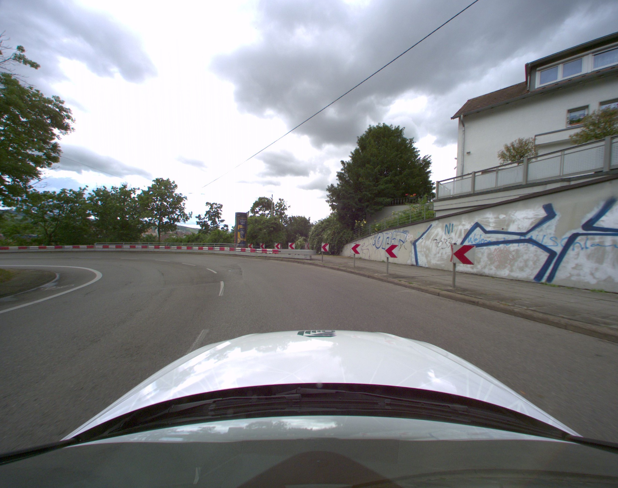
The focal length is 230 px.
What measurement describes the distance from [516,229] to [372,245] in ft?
28.9

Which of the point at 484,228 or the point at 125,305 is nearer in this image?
the point at 125,305

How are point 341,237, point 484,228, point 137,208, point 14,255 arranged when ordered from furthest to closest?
point 137,208 > point 14,255 > point 341,237 > point 484,228

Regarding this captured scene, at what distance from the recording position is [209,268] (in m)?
15.1

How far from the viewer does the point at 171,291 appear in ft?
27.1

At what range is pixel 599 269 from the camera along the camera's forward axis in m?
6.14

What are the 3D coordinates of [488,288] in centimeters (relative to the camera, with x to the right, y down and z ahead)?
(500, 128, 659)

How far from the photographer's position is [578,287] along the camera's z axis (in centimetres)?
644

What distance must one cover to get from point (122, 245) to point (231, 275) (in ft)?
99.5

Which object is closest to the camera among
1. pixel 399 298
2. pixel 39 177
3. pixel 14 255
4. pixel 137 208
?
pixel 399 298

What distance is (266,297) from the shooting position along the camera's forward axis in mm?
6727

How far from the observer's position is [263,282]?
30.5 ft

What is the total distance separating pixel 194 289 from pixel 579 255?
40.0 feet

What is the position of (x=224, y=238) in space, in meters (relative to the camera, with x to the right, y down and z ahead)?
(-13.08, -0.59, 33.99)

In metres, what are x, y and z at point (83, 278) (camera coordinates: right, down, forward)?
(-12.75, 1.98, 12.81)

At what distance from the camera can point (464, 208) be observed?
1073 cm

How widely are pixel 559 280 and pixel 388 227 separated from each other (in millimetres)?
9262

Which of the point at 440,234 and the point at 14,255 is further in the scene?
the point at 14,255

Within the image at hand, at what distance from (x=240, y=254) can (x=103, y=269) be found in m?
10.7

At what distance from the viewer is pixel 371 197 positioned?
1878 cm

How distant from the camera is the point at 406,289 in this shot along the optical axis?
7.04 m

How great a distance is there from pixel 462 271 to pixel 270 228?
27.1 m
